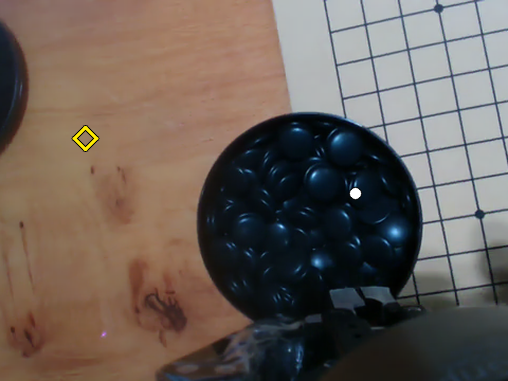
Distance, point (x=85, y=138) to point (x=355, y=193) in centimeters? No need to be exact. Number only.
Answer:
20
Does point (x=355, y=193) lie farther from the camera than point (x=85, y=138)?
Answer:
no
